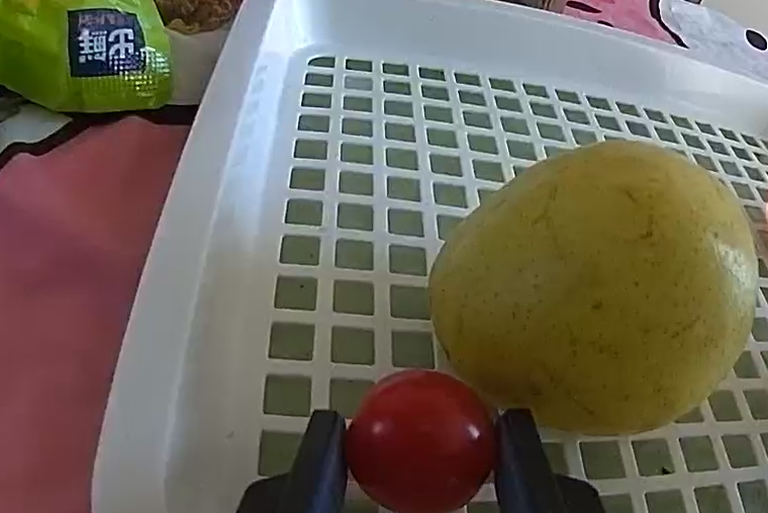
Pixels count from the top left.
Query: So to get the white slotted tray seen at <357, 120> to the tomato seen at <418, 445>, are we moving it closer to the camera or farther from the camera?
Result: Closer
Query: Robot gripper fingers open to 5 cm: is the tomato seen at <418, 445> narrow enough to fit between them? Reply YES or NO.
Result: YES
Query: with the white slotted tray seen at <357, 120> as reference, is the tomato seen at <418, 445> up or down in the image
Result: Down
